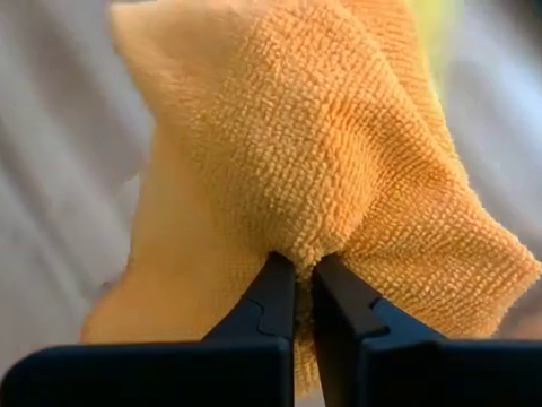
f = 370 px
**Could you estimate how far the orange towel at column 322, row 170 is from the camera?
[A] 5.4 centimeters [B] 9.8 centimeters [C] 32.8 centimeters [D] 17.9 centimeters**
B

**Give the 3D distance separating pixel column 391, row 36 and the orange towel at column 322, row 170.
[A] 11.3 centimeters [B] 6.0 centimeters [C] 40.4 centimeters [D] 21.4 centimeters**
B

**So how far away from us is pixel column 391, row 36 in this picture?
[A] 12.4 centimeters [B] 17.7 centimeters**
A

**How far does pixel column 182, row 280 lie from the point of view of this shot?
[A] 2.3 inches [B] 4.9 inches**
B

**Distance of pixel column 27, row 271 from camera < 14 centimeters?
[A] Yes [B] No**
B

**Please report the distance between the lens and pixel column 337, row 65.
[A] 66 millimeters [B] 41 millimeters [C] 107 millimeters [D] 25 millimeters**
C

